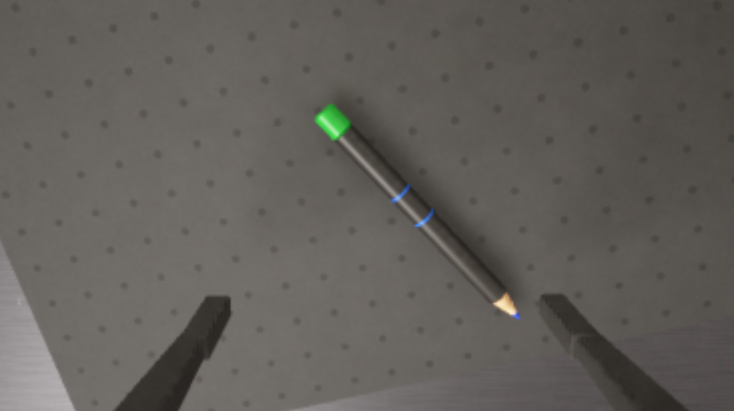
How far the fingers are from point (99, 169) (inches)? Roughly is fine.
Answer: From the fingertips, the distance to point (99, 169) comes to 5 inches.
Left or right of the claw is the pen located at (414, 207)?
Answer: Relative to the end effector, the pen located at (414, 207) falls on the right.
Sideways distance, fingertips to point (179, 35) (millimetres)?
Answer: Seen from the wrist camera, point (179, 35) is offset from the fingertips by 76 millimetres to the left.
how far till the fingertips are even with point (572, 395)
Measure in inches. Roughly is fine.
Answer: The approach-axis offset between the TCP and point (572, 395) is 1 inch.
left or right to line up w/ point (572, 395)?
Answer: To center on point (572, 395), the arm must translate right.
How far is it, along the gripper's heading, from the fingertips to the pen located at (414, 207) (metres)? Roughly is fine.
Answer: The approach-axis offset between the TCP and the pen located at (414, 207) is 0.02 metres.
